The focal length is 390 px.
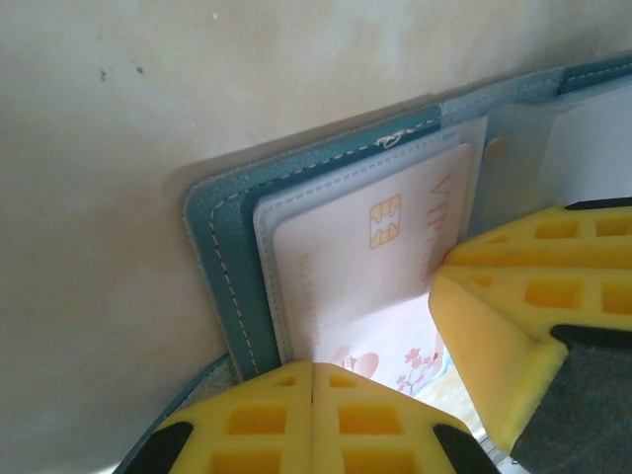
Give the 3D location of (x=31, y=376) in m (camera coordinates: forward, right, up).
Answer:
(0.064, -0.046, -0.023)

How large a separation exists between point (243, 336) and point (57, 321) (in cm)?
3.3

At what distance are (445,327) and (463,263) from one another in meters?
0.017

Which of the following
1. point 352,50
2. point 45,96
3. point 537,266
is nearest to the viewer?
point 45,96

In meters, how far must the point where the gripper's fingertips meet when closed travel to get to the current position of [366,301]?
0.023

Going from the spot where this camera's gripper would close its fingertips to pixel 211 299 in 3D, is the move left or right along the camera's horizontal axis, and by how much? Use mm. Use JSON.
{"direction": "left", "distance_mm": 20}

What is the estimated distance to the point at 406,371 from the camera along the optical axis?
123 millimetres

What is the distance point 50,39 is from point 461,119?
79mm

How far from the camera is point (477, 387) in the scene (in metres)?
0.089

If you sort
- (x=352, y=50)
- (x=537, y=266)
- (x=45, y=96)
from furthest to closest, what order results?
(x=537, y=266), (x=352, y=50), (x=45, y=96)

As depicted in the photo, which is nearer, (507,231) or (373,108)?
(373,108)

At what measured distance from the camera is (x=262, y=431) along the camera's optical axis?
0.074 metres

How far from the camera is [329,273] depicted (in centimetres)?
8.1

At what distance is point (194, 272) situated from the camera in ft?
0.237

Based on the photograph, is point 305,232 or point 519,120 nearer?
point 305,232

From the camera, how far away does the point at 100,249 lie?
0.200 ft

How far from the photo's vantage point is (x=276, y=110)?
0.218ft

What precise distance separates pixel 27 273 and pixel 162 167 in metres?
0.025

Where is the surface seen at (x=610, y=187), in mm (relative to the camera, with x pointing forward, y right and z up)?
(115, 90, 16)

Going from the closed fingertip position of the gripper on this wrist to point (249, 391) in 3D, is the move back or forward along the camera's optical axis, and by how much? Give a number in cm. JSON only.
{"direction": "back", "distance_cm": 1.8}

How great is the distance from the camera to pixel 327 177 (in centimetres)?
7.2

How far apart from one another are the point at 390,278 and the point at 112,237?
62mm

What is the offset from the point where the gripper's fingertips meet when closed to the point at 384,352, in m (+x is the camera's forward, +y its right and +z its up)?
(0.015, 0.020, 0.003)

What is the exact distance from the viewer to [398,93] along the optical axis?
0.261ft

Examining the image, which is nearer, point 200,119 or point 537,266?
point 200,119

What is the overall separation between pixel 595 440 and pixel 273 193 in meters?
0.075

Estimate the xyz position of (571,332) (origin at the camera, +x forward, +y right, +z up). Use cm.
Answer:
(6.8, 4.6, -1.6)
